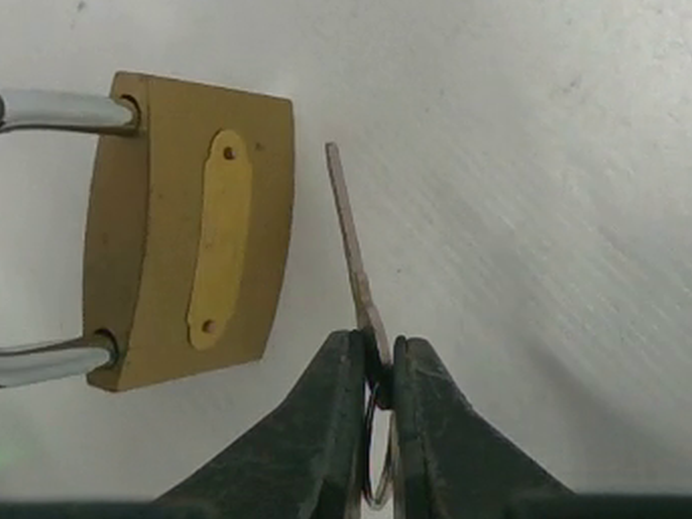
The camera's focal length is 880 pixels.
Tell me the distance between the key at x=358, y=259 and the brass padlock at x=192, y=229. 40 mm
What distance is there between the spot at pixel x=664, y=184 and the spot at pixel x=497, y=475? 103 mm
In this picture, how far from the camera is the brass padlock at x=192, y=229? 191 mm
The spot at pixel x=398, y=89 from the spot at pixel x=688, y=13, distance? 66 mm
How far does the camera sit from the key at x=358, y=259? 207 mm
